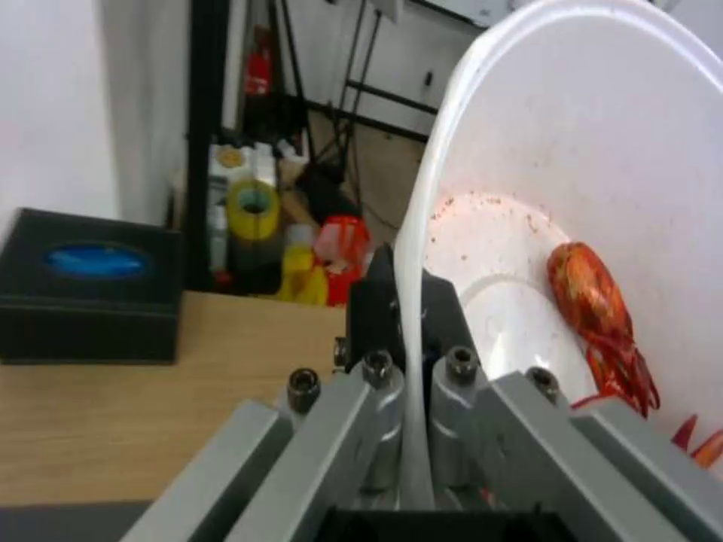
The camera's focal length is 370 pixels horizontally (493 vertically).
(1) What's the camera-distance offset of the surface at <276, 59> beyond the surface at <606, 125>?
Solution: 2.16 m
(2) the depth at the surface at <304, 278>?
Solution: 1.38 m
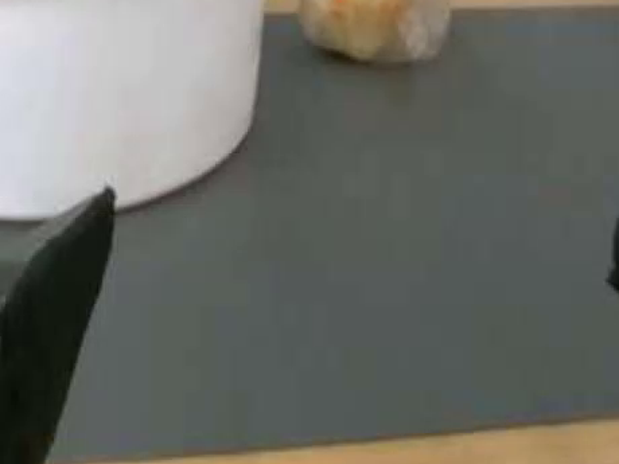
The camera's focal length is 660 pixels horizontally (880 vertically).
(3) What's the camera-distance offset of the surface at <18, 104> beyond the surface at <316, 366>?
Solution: 0.04 m
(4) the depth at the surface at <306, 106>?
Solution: 0.40 m
